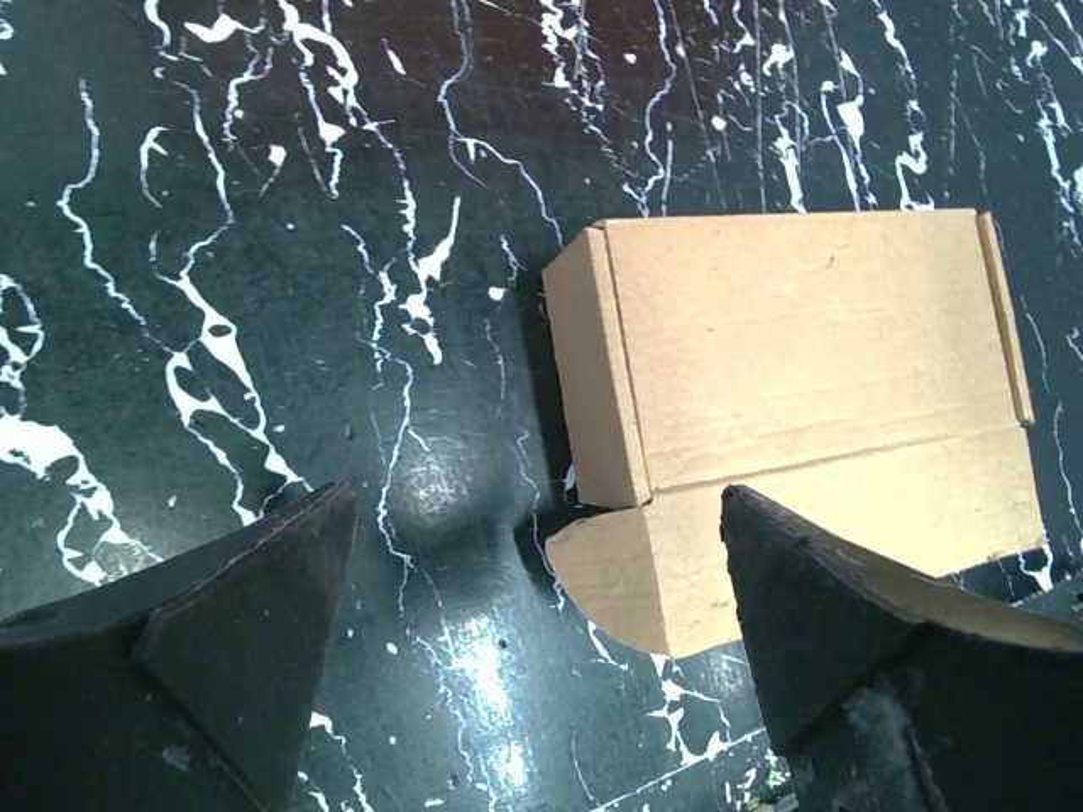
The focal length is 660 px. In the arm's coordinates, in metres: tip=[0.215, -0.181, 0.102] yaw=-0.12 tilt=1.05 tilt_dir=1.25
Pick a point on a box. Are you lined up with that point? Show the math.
Box: pixel (824, 362)
Where the gripper would land if lowered straight down: (449, 502)
Offset right in the picture ≈ 0.123 m
Offset up in the picture ≈ 0.051 m
Picture right, in the arm's axes = (cos(yaw), sin(yaw)) = (cos(-0.12), sin(-0.12)) = (0.993, -0.120)
Picture up, in the arm's axes = (-sin(yaw), cos(yaw)) = (0.120, 0.993)
Move = offset right × picture right + offset up × picture up = 0.123 × (0.993, -0.120) + 0.051 × (0.120, 0.993) = (0.128, 0.036) m
Goal = tip + move = (0.215, -0.181) + (0.128, 0.036) = (0.343, -0.145) m
Distance to move = √(0.128² + 0.036²) = 0.133 m
Lined up (within 0.02 m)? 0.133 ≥ 0.02, so no
